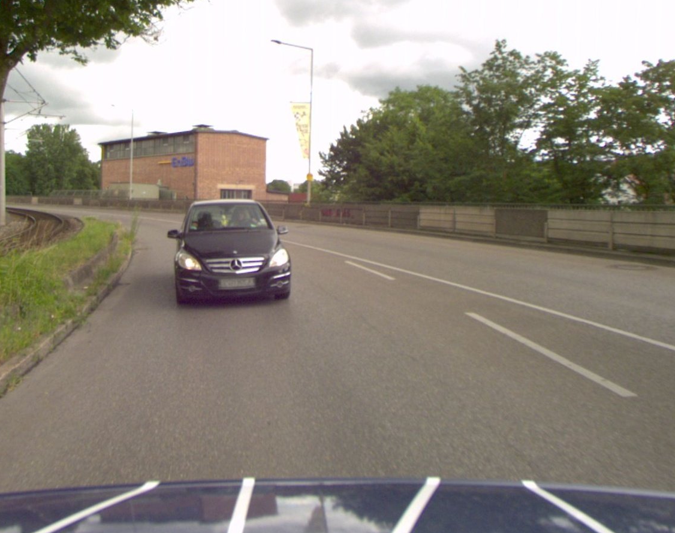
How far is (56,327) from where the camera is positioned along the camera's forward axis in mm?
6138

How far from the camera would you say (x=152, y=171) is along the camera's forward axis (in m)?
64.9

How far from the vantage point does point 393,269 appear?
12.4 metres

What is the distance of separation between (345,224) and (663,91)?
1304 centimetres

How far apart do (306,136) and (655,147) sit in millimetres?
17664

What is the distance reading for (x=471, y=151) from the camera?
2942 centimetres

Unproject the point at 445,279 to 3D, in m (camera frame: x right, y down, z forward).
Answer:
(1.97, 0.22, 10.94)

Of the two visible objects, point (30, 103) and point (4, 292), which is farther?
point (30, 103)

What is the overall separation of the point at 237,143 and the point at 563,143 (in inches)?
1647

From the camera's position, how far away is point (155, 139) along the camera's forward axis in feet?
212

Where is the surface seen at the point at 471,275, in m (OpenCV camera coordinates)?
(2.58, 0.14, 11.60)

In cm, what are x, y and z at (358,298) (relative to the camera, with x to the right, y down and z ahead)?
(29, 50, 910)

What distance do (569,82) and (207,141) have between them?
42850mm

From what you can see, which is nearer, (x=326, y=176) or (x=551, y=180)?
(x=551, y=180)

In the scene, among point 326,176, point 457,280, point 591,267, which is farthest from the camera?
point 326,176

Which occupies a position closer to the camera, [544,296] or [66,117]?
[544,296]

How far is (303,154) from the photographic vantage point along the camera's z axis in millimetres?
31654

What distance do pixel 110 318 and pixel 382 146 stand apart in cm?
2935

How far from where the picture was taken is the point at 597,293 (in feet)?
31.4

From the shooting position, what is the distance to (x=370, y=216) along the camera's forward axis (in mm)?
24672

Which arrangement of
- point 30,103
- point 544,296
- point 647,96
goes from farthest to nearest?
point 30,103 → point 647,96 → point 544,296

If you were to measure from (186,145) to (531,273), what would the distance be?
5498cm

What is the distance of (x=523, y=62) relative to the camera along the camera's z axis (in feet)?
87.1
